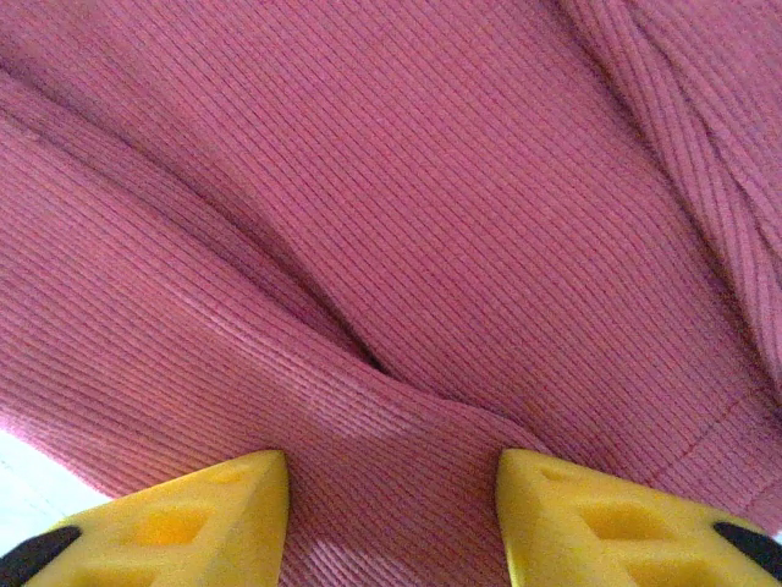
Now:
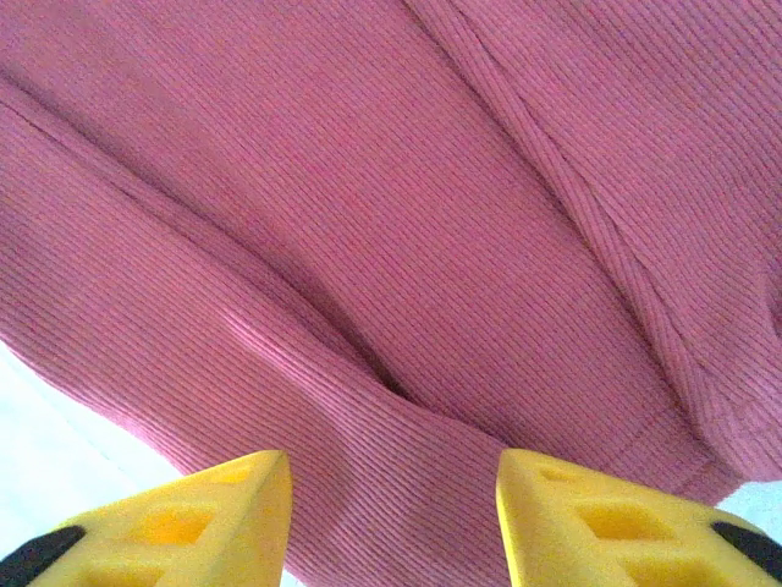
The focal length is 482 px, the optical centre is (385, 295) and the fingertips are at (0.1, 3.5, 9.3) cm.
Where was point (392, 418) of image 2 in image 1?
[381, 408]
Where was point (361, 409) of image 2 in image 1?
[338, 396]
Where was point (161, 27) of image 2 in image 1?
out of view
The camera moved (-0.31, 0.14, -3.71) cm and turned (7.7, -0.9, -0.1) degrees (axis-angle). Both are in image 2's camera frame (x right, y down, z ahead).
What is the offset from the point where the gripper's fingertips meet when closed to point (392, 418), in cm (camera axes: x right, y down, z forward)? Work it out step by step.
In image 1: (381, 408)
Lens distortion: small
Without the rotation = (381, 408) rotated by (-7.7, 0.9, 0.1) degrees = (388, 479)
Disparity in y = 479 − 418 = 61 px
Pixels from centre = 479 − 295 = 184 px
Depth = (focal length × move down − pixels from centre × move ahead) ÷ disparity = (482 × 0.14 − 184 × (-3.71)) ÷ 61 = (67.48 − (-682.64)) ÷ 61 = 750.12 ÷ 61 = 12.3 cm
Right of the camera = (x − centre x) × depth ÷ focal length = (392 − 385) × 12.3 ÷ 482 = 0.2 cm
Down from the camera = (y − centre y) × depth ÷ focal length = (418 − 295) × 12.3 ÷ 482 = 3.1 cm
Offset = (right, down, depth) − fingertips = (0.2, 3.1, 12.3) − (0.1, 3.5, 9.3) = (0.1, -0.4, 3.0) cm
Would the fingertips close on that exact spot? no
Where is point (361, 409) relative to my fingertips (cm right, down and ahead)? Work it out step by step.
In image 1: (338, 396)
Lens distortion: small
Without the rotation = (338, 396) rotated by (-7.7, 0.9, 0.1) degrees = (344, 466)
Disparity in y = 466 − 409 = 57 px
Pixels from centre = 466 − 295 = 171 px
Depth = (focal length × move down − pixels from centre × move ahead) ÷ disparity = (482 × 0.14 − 171 × (-3.71)) ÷ 57 = (67.48 − (-634.41)) ÷ 57 = 701.89 ÷ 57 = 12.3 cm
Right of the camera = (x − centre x) × depth ÷ focal length = (361 − 385) × 12.3 ÷ 482 = -0.6 cm
Down from the camera = (y − centre y) × depth ÷ focal length = (409 − 295) × 12.3 ÷ 482 = 2.9 cm
Offset = (right, down, depth) − fingertips = (-0.6, 2.9, 12.3) − (0.1, 3.5, 9.3) = (-0.7, -0.6, 3.0) cm
Would the fingertips close on that exact spot? no
